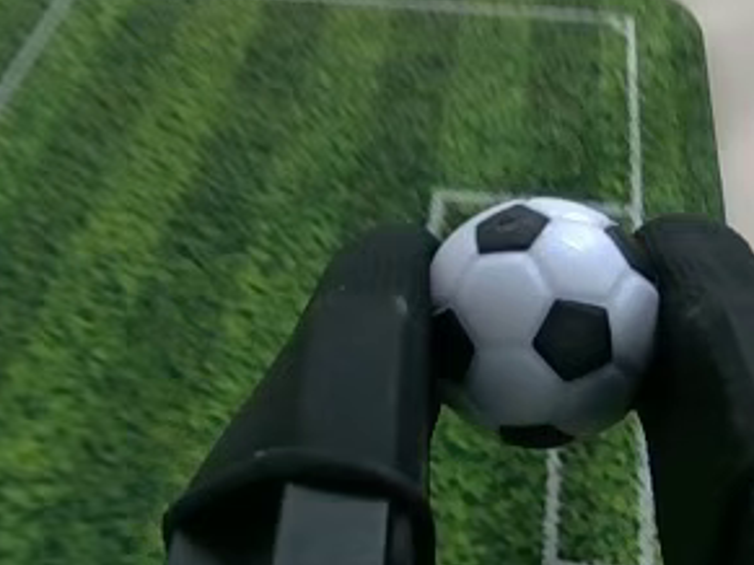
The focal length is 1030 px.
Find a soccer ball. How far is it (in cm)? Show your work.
Pixel: (542, 291)
Opposite edges: (545, 198), (545, 447)
Span in pixels = 447 - 198 = 249 px
Actual span ≈ 2.2 cm
Distance from the camera = focal length × actual span / span in pixels = 1030 × 2.2 / 249 = 9.1 cm
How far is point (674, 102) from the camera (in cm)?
17.3
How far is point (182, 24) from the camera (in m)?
0.20
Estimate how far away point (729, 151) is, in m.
0.16
